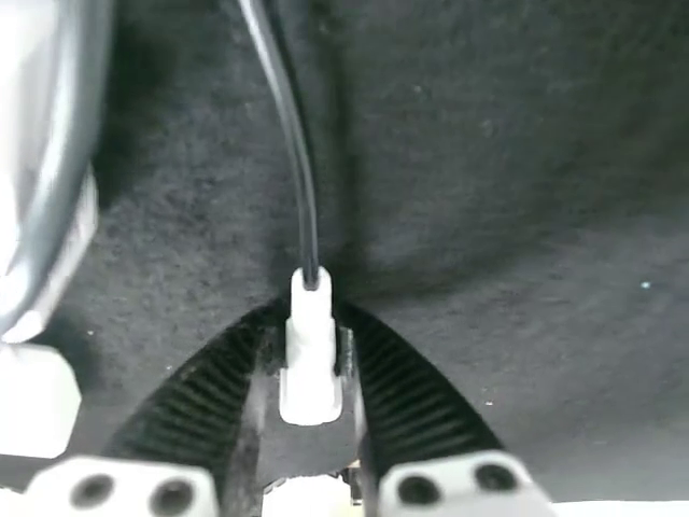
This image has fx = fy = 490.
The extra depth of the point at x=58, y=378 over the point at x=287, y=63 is 64 millimetres.
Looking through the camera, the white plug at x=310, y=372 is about 118 millimetres away.
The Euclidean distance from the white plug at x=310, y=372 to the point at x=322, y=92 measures 69 millimetres.
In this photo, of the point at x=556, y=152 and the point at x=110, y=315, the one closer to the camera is the point at x=556, y=152.
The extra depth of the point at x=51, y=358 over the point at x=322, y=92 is 54 millimetres.
